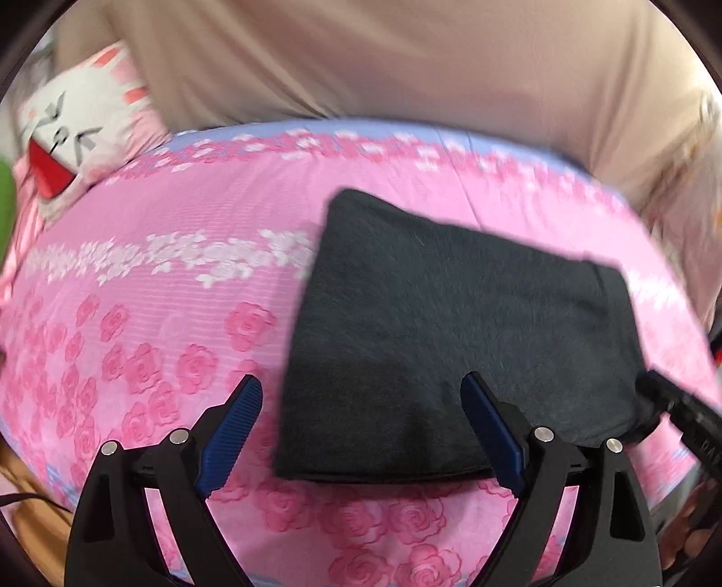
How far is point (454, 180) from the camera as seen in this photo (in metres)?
0.336

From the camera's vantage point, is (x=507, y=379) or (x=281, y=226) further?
(x=281, y=226)

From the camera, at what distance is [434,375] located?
13.7cm

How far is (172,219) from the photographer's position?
25.2cm

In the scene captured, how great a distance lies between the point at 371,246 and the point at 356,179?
0.176m

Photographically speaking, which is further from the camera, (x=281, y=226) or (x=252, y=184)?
(x=252, y=184)

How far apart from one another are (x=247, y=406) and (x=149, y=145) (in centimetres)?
65.2

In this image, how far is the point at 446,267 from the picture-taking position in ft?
0.583

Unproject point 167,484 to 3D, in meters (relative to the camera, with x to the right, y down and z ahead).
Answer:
(-0.048, 0.045, 0.045)

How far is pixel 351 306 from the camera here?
15.4 centimetres

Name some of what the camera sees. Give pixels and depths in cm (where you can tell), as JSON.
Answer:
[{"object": "dark grey pants", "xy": [451, 333], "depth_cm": 15.3}, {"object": "beige cloth", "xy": [383, 59]}, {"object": "pink rose-print bed", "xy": [158, 316], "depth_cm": 17.7}, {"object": "white rabbit cushion", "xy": [77, 131]}]

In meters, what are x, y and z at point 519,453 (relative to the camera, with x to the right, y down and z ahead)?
(0.044, 0.042, 0.061)

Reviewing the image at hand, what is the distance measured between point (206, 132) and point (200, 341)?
0.525 meters

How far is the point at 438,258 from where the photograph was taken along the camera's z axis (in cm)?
18.1

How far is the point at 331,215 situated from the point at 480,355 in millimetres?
138

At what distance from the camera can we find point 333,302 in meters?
0.155

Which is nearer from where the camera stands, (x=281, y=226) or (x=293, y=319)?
(x=293, y=319)

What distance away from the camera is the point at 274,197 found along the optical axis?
0.915 feet
